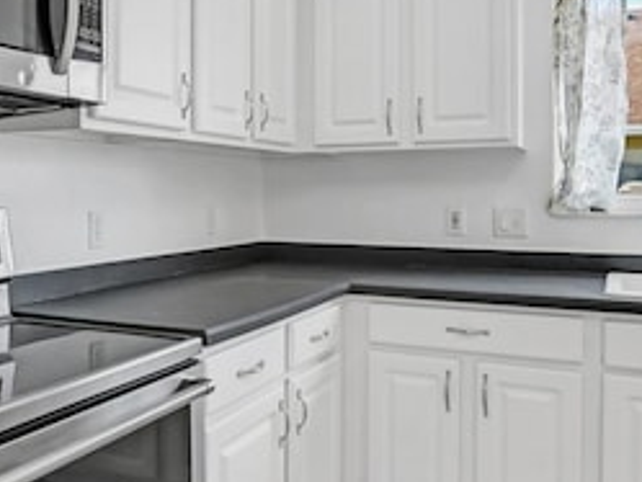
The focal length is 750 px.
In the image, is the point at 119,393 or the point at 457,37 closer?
the point at 119,393

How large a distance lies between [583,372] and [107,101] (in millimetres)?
1523

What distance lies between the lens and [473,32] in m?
2.63

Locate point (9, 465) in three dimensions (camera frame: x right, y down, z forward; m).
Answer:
(-0.47, 0.33, 1.08)

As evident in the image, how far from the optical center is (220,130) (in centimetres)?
229

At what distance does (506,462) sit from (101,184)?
1477 millimetres

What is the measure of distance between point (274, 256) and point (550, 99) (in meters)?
1.28

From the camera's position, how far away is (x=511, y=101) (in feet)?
8.64

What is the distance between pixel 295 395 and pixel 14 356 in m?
0.91

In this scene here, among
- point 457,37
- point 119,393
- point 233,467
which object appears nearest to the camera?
point 119,393

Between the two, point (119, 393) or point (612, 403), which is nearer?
point (119, 393)

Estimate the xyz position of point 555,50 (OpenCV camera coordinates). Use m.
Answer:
(0.85, -0.71, 2.84)

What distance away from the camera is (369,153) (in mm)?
3046

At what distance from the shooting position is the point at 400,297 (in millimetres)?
2405

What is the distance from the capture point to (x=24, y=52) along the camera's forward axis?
141 centimetres

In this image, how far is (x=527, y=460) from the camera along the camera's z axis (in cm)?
232

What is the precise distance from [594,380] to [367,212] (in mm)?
1183

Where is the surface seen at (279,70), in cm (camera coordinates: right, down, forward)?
(-16, -62, 268)

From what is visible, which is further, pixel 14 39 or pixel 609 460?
pixel 609 460

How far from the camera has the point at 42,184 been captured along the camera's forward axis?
1995mm

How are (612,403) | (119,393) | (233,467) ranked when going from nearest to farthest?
(119,393) < (233,467) < (612,403)

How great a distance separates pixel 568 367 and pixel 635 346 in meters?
0.19

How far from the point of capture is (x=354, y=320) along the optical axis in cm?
247
